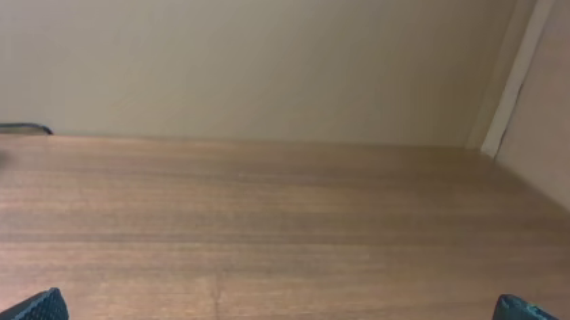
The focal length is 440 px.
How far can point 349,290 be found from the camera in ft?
1.27

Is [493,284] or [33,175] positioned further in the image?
[33,175]

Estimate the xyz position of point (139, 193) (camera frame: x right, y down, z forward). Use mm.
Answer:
(-159, 36, 478)

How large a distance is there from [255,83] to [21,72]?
0.975ft

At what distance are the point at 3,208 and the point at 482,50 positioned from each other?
0.66 m

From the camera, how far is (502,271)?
446 millimetres

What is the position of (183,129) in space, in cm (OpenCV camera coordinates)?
(-14.3, -4.3, 62.1)

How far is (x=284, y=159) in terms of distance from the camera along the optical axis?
608 millimetres

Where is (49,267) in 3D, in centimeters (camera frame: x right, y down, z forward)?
(-19.3, 8.8, 35.8)

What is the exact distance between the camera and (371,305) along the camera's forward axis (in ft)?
1.23

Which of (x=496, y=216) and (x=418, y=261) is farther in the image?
(x=496, y=216)

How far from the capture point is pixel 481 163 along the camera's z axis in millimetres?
699

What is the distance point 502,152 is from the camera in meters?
0.73

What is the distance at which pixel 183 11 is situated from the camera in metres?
0.55

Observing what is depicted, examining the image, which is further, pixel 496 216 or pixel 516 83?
pixel 516 83

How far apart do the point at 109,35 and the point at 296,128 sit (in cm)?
28.5

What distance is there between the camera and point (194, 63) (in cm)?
58.1

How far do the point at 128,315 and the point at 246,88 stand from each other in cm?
36.5

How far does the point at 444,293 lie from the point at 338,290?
0.328 feet

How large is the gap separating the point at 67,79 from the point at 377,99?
1.427 feet

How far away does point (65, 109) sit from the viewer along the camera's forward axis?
0.57m

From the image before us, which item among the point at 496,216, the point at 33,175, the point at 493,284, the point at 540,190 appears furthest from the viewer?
the point at 540,190

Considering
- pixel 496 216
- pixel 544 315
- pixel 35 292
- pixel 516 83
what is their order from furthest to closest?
1. pixel 516 83
2. pixel 496 216
3. pixel 35 292
4. pixel 544 315
